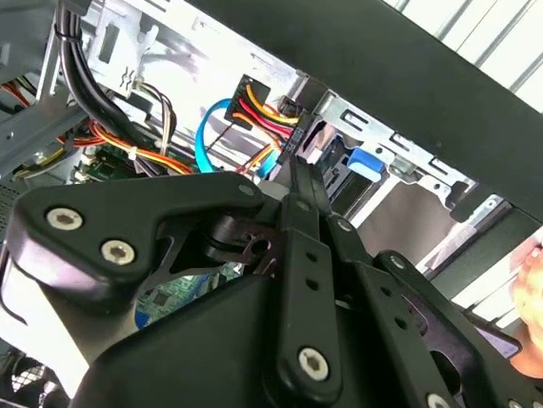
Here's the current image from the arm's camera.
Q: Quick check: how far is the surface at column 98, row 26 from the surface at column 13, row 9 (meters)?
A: 0.05
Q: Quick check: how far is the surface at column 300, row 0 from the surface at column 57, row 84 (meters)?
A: 0.18
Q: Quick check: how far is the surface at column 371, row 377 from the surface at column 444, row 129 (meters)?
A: 0.11
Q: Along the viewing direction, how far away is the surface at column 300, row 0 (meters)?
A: 0.13
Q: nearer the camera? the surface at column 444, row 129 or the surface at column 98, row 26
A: surface at column 444, row 129
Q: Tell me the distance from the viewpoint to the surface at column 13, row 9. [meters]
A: 0.23
